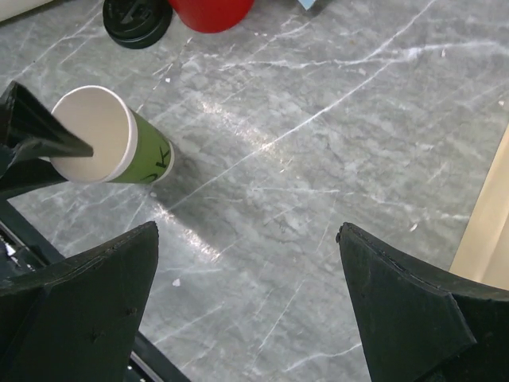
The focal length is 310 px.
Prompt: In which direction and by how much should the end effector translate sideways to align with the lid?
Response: 15.0 cm to the left

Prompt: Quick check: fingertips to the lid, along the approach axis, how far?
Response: 31.8 cm

